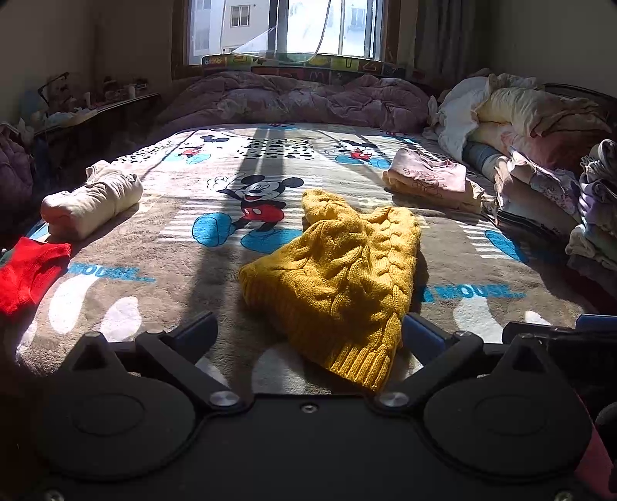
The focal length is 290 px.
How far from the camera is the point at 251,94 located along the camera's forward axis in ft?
4.717

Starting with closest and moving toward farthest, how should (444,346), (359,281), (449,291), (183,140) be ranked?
(444,346) < (359,281) < (449,291) < (183,140)

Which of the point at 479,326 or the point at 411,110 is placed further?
the point at 411,110

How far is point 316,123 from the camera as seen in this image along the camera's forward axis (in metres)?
1.448

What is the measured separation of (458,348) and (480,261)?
460mm

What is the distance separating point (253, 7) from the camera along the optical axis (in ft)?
4.496

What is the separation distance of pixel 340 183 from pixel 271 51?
141.8 centimetres

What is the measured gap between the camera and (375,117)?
145.1 centimetres

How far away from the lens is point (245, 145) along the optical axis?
1016mm

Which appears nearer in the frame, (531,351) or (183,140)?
(531,351)

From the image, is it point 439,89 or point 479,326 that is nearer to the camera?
point 479,326

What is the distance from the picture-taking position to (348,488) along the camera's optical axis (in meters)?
0.036

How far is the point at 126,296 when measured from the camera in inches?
13.27

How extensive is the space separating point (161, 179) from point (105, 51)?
1.794 m

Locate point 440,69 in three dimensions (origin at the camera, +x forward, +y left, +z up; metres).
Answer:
(1.532, -0.890, 1.216)

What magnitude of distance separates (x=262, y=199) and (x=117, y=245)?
31.4cm

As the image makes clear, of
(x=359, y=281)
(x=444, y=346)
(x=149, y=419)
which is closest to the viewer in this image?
(x=149, y=419)

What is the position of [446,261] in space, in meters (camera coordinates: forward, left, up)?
(0.456, -0.235, -0.024)

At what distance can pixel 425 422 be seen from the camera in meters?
0.050

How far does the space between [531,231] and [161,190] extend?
90.6 cm

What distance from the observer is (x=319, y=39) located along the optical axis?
4.766 feet

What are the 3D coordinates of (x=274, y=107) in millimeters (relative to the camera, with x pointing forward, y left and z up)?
(1428, 195, 768)

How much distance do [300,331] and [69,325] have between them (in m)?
0.312
